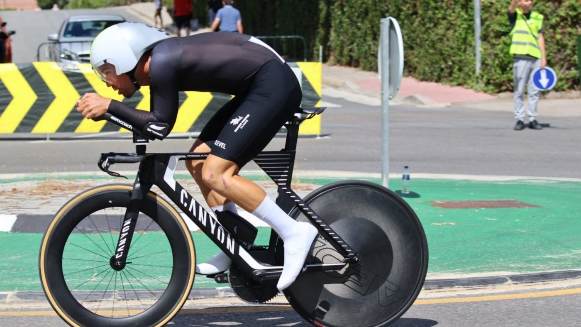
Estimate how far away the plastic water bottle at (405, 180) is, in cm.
868.8
